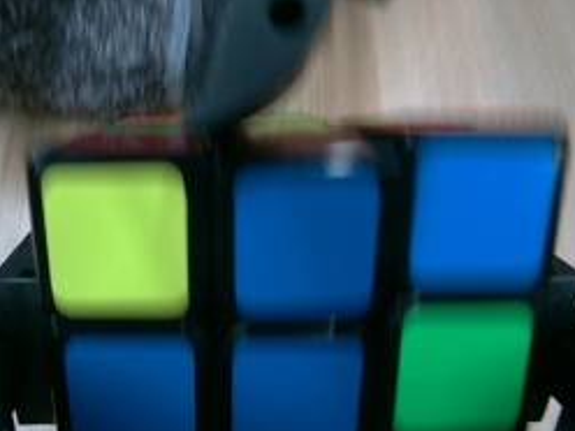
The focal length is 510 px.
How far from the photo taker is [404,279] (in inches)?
1.95

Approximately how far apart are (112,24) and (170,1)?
0.016 m

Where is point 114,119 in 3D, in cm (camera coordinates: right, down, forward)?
(-4.9, -2.7, 13.8)

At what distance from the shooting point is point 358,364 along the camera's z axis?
51mm

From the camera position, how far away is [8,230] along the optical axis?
128 mm

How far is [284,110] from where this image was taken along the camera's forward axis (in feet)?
0.493

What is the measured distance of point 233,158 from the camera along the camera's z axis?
4.4 centimetres

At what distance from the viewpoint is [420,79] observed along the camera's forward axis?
15.7 cm

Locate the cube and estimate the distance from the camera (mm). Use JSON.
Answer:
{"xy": [293, 330], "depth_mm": 49}

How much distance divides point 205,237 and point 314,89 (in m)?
0.116

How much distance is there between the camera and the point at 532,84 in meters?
0.158

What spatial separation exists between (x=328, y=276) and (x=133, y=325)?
1.9 cm

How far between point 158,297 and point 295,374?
16 mm

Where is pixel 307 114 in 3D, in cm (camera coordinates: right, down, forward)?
(0.5, -2.9, 14.9)

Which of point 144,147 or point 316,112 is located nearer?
point 144,147

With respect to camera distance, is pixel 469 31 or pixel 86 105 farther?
pixel 469 31

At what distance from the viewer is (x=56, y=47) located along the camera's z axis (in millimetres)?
124

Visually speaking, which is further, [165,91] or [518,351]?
[165,91]
